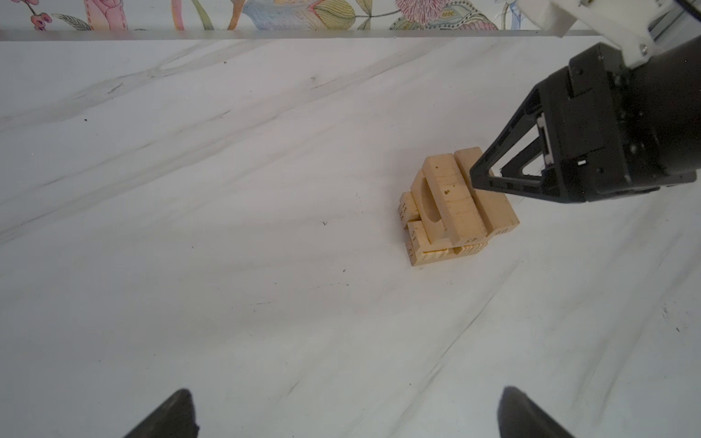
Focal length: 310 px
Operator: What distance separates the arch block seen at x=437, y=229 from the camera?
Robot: 26.7 centimetres
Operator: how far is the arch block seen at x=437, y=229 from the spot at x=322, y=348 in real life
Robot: 14.0 centimetres
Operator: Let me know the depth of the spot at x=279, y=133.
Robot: 37.4 centimetres
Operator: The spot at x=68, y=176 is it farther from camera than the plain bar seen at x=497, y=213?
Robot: Yes
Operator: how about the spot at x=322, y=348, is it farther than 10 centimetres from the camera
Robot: Yes
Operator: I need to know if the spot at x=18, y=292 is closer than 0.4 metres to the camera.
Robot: Yes
